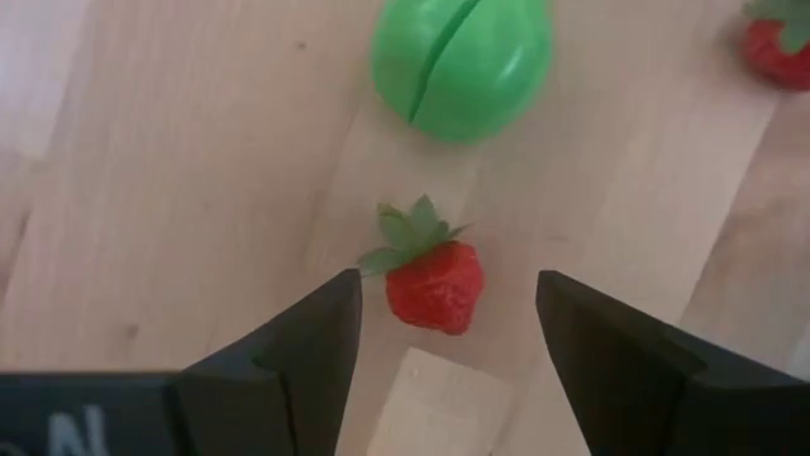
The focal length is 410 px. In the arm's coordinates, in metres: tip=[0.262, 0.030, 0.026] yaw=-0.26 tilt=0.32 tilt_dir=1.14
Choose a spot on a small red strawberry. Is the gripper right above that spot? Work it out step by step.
Small red strawberry: at (428, 265)
Going straight down, the gripper lands at: (433, 282)
Gap right in the picture ≈ -0.001 m
Gap up in the picture ≈ 0.004 m
Picture right, in the arm's axes = (cos(yaw), sin(yaw)) = (cos(-0.26), sin(-0.26)) = (0.966, -0.257)
Picture up, in the arm's axes = (-sin(yaw), cos(yaw)) = (0.257, 0.966)
Move = gap right × picture right + gap up × picture up = -0.001 × (0.966, -0.257) + 0.004 × (0.257, 0.966) = (0.000, 0.004) m
Goal = tip + move = (0.262, 0.030) + (0.000, 0.004) = (0.262, 0.034) m
Length of the move = √(0.000² + 0.004²) = 0.004 m
Lined up (within 0.02 m)? 0.004 < 0.02, so yes
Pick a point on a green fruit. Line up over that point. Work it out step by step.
Green fruit: at (462, 50)
Going straight down, the gripper lands at: (433, 282)
Gap right in the picture ≈ 0.003 m
Gap up in the picture ≈ 0.060 m
Picture right, in the arm's axes = (cos(yaw), sin(yaw)) = (cos(-0.26), sin(-0.26)) = (0.966, -0.257)
Picture up, in the arm's axes = (-sin(yaw), cos(yaw)) = (0.257, 0.966)
Move = gap right × picture right + gap up × picture up = 0.003 × (0.966, -0.257) + 0.060 × (0.257, 0.966) = (0.018, 0.057) m
Goal = tip + move = (0.262, 0.030) + (0.018, 0.057) = (0.280, 0.087) m
Length of the move = √(0.018² + 0.057²) = 0.060 m
Already lined up (within 0.02 m)? 0.060 ≥ 0.02, so no
